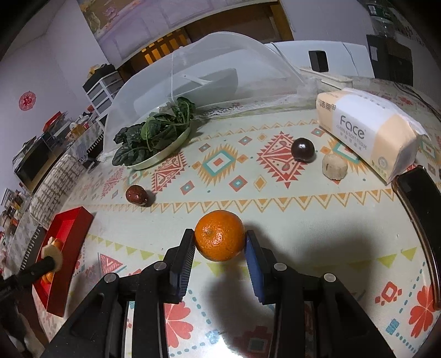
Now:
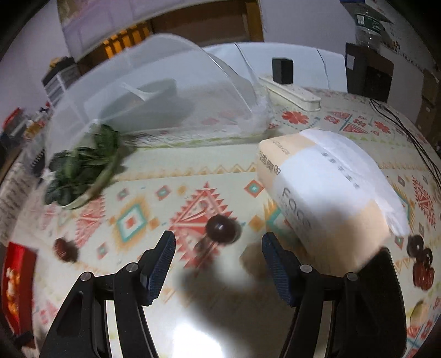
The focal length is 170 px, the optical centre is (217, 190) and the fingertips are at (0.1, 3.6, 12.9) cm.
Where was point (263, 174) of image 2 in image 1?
[323, 116]
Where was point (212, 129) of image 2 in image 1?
[276, 98]
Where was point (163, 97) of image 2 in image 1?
[229, 79]
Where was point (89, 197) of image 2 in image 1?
[165, 156]
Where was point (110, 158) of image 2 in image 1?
[188, 123]
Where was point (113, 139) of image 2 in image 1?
[190, 110]
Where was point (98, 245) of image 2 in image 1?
[181, 185]
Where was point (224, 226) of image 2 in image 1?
[306, 145]
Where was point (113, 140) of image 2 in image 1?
[190, 110]
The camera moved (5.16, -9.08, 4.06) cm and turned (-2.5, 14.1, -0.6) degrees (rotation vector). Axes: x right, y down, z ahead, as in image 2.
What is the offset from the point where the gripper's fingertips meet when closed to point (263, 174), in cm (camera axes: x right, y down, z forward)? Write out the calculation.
In image 1: (323, 116)
Lens distortion: too large to triangulate
Depth by eye ~ 16.1 cm
Right of the camera ~ 4.5 cm
Down from the camera ~ -1.6 cm
Offset = (right, down, depth) - fingertips = (4.5, -1.6, 16.1) - (0.1, 3.6, 12.9) = (4.4, -5.2, 3.2) cm
Is that point where the fingertips would close? no
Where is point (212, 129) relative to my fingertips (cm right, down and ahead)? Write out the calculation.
In image 1: (276, 98)
Lens distortion: too large to triangulate
Depth by eye ~ 23.4 cm
Right of the camera ~ -0.7 cm
Down from the camera ~ -8.9 cm
Offset = (right, down, depth) - fingertips = (-0.7, -8.9, 23.4) - (0.1, 3.6, 12.9) = (-0.8, -12.5, 10.5) cm
Is that point where the fingertips would close? no
